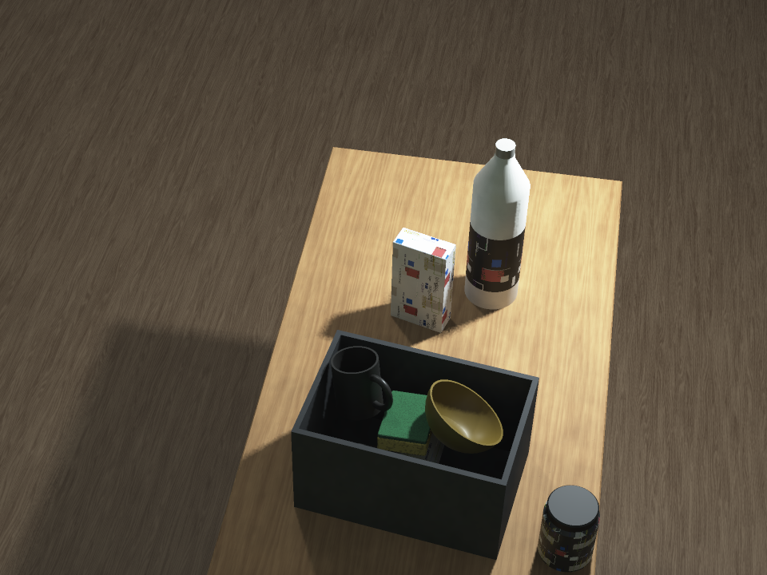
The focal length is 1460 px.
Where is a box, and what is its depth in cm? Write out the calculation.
Pixel: (422, 279)
Edge pixels: (392, 278), (452, 282)
Apparent size = sqrt((452 - 392)^2 + (282 - 278)^2) = 60 px
Real size: about 9.8 cm
Distance from the camera = focal length * real size / apparent size = 1460 * 9.8 / 60 = 238.5 cm
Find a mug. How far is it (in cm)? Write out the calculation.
Pixel: (359, 383)
Edge pixels: (357, 346), (366, 418)
Apparent size = sqrt((366 - 357)^2 + (418 - 346)^2) = 73 px
Real size: about 10.5 cm
Distance from the camera = focal length * real size / apparent size = 1460 * 10.5 / 73 = 210.0 cm
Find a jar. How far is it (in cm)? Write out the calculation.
Pixel: (569, 529)
Edge pixels: (540, 523), (596, 534)
Apparent size = sqrt((596 - 540)^2 + (534 - 523)^2) = 57 px
Real size: about 7.6 cm
Distance from the camera = focal length * real size / apparent size = 1460 * 7.6 / 57 = 194.7 cm
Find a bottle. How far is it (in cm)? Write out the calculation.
Pixel: (497, 230)
Edge pixels: (470, 221), (525, 226)
Apparent size = sqrt((525 - 470)^2 + (226 - 221)^2) = 55 px
Real size: about 8.6 cm
Distance from the camera = focal length * real size / apparent size = 1460 * 8.6 / 55 = 228.3 cm
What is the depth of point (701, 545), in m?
2.99
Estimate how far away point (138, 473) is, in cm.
309.4
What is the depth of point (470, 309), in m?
2.39
